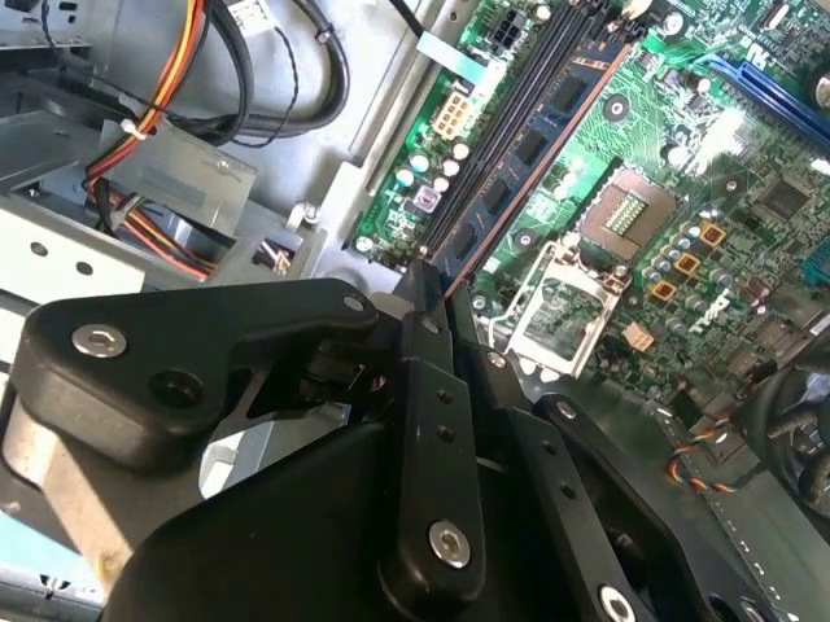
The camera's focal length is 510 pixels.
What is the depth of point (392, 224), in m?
0.267
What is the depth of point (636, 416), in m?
0.315
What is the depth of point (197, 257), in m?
0.269
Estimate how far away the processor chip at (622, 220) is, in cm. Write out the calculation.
Real span: about 4.0 cm
Edge pixels: (604, 248), (649, 180)
Apparent span = sqrt((649 - 604)^2 + (248 - 180)^2) = 82 px
Distance from the camera = focal length * real span / apparent span = 510 * 4.0 / 82 = 24.9 cm
